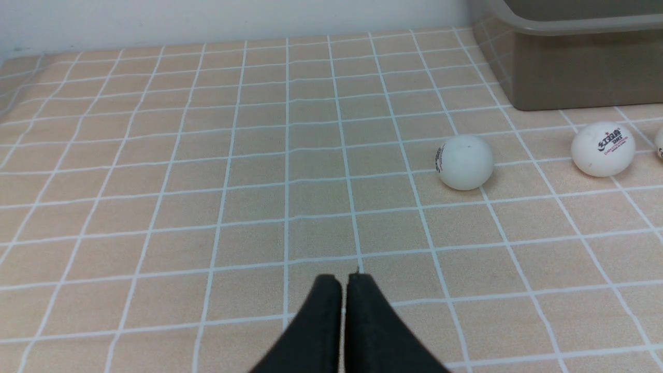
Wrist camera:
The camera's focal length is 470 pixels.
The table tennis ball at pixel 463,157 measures 4 cm across.
